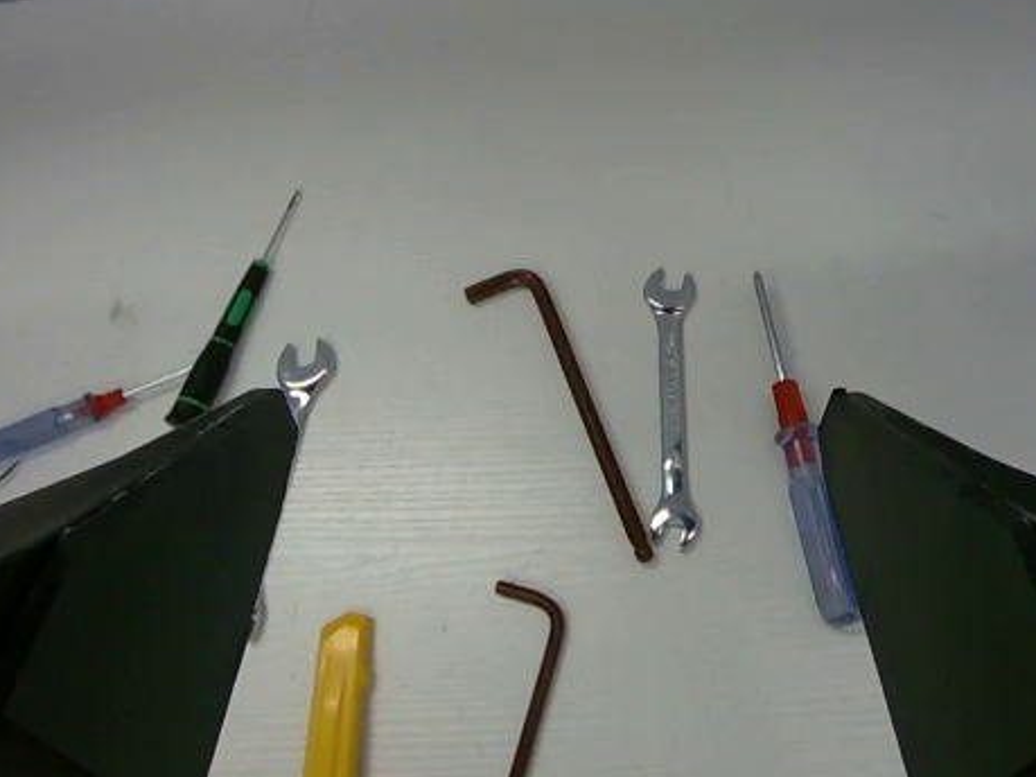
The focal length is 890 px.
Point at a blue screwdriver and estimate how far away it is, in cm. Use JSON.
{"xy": [811, 516], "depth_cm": 36.5}
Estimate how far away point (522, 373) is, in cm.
43.0
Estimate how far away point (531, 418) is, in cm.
41.8
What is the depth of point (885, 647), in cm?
11.9
